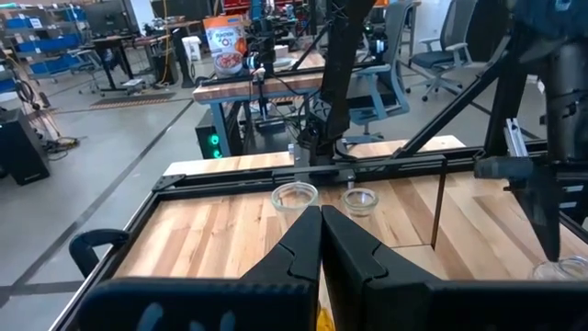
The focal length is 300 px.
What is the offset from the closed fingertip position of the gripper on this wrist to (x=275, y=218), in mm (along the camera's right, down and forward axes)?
(-49, 76, 455)

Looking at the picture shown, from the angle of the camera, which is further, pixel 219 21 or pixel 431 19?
pixel 431 19

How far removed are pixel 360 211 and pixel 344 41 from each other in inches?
12.03

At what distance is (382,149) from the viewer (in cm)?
74.0

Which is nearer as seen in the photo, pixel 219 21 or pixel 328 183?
pixel 328 183

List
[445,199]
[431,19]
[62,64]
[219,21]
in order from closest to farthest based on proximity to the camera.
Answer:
[445,199] → [219,21] → [431,19] → [62,64]

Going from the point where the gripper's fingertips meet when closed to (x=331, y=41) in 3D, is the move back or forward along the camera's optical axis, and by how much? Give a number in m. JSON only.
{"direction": "forward", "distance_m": 0.374}

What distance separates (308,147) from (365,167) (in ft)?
0.426

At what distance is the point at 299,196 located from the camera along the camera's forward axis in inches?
11.77

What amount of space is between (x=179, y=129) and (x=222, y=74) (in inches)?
86.56

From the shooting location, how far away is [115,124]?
409.9 cm

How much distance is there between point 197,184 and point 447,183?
1.778 ft

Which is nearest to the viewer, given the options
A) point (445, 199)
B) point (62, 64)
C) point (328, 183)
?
point (445, 199)

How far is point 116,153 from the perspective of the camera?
3.242 meters

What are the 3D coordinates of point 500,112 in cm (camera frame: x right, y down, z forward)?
(39.6, -10.8, 57.2)

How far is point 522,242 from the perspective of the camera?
0.446 metres

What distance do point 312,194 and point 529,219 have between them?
21.8 cm

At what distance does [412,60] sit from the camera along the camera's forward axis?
364.7 cm

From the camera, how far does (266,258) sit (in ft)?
0.215

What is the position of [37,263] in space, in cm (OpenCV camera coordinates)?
(-160.0, 58.9, 182.1)

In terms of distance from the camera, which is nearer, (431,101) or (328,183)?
(328,183)

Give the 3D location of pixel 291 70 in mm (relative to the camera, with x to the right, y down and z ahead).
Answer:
(-24, -555, 1691)

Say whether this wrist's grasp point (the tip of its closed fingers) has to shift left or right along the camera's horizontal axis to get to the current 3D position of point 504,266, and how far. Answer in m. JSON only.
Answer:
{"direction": "right", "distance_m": 0.284}

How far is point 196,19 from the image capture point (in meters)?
5.205

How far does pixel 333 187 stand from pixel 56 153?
3.995m

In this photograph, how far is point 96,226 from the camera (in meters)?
2.096

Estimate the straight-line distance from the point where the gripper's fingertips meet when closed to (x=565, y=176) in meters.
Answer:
0.289
